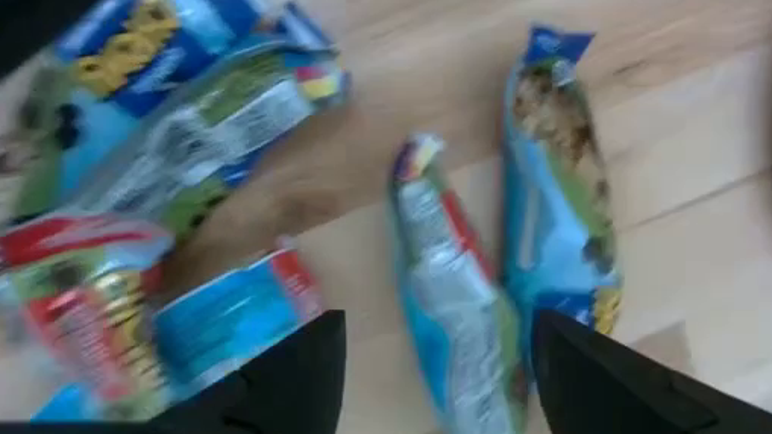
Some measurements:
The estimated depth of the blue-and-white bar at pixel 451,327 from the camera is 15 cm.
